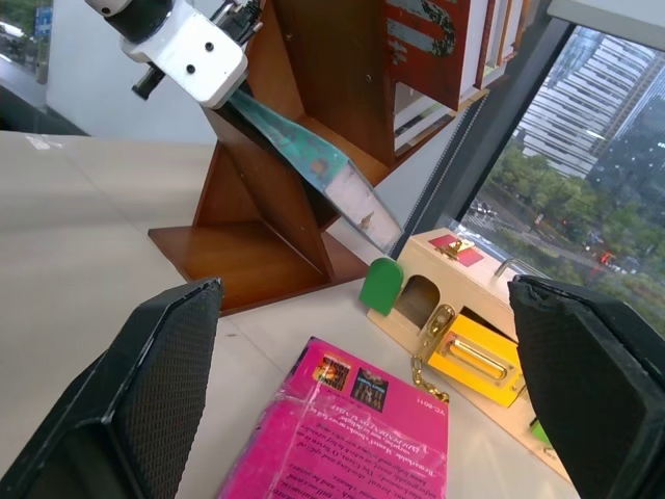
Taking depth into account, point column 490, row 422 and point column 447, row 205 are 46.6 cm apart.
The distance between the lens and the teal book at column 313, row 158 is 28.1 cm.
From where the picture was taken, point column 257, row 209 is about 55.2 cm away.
